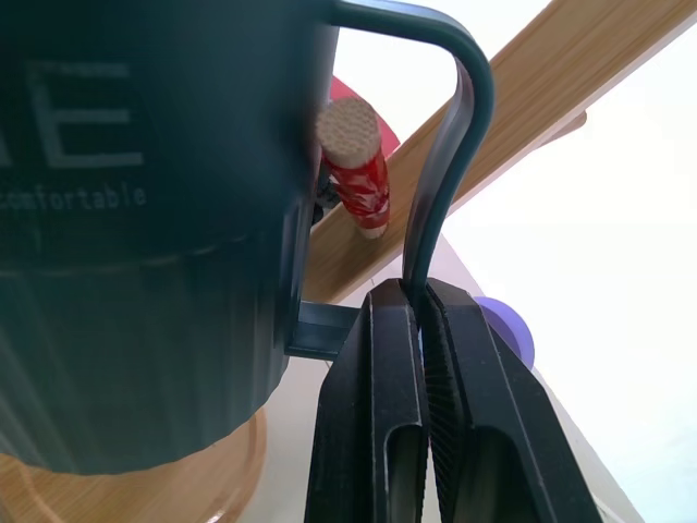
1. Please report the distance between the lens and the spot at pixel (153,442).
9 centimetres
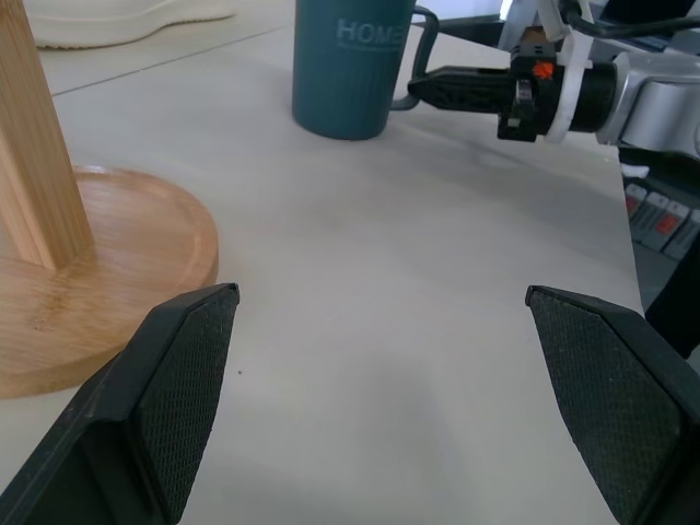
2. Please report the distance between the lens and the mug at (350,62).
27 centimetres
